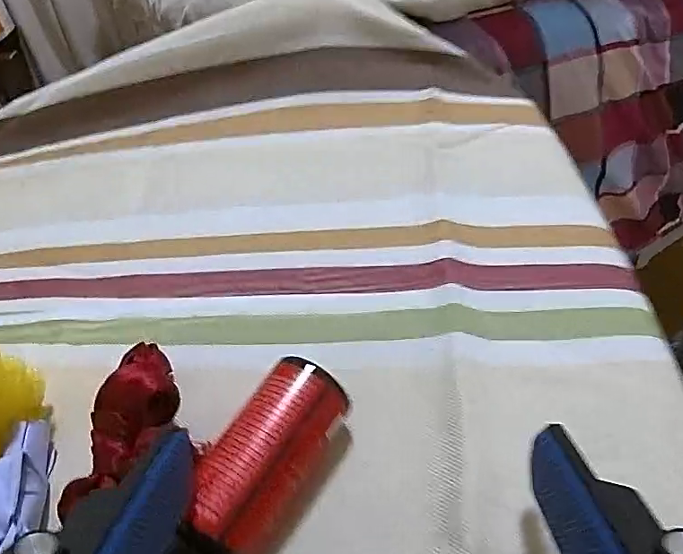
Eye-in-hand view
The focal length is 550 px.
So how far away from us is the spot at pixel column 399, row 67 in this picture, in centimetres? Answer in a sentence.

The depth of the spot at pixel column 399, row 67 is 27.3 centimetres.

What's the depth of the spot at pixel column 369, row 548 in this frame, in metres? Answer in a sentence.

The distance from the camera to the spot at pixel column 369, row 548 is 0.120 metres.

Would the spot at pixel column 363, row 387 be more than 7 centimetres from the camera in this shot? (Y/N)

Y.

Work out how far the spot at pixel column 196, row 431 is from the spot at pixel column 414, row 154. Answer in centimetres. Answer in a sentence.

As the crow flies, the spot at pixel column 196, row 431 to the spot at pixel column 414, row 154 is 14.4 centimetres.

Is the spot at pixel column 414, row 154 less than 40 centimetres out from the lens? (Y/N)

Y.

